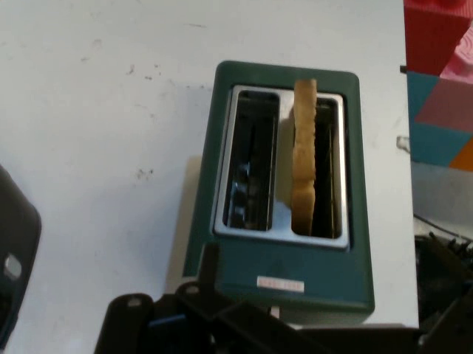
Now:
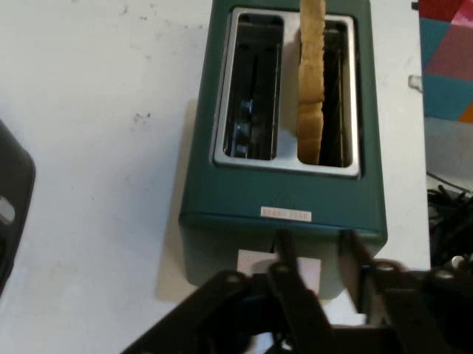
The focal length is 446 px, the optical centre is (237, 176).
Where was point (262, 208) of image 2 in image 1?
[258, 278]
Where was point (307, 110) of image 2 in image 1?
[300, 187]
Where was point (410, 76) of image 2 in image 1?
[398, 137]
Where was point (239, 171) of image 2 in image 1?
[237, 241]
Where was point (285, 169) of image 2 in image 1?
[280, 240]
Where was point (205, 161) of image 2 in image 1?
[206, 231]
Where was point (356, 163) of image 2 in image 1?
[345, 235]
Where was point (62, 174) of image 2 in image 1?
[67, 228]
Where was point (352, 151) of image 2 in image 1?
[342, 223]
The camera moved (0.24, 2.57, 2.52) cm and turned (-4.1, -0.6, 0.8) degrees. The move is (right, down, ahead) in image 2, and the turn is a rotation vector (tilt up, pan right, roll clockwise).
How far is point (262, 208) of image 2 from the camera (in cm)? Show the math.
Same point in image 1: (258, 278)
Lens distortion: small
Corrected for the turn = (258, 278) rotated by (4.1, 0.6, -0.8) degrees = (264, 245)
Shift in y = 245 − 208 = 37 px
Pixels from centre = 245 − 176 = 69 px
Depth = (focal length × move down − pixels from centre × move ahead) ÷ shift = (446 × 2.57 − 69 × 2.52) ÷ 37 = (1146.22 − 173.88) ÷ 37 = 972.34 ÷ 37 = 26.3 cm
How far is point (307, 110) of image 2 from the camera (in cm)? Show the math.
Same point in image 1: (300, 187)
Lens distortion: small
Corrected for the turn = (300, 187) rotated by (4.1, 0.6, -0.8) degrees = (305, 154)
Shift in y = 154 − 110 = 44 px
Pixels from centre = 154 − 176 = -22 px
Depth = (focal length × move down − pixels from centre × move ahead) ÷ shift = (446 × 2.57 − (-22) × 2.52) ÷ 44 = (1146.22 − (-55.44)) ÷ 44 = 1201.66 ÷ 44 = 27.3 cm
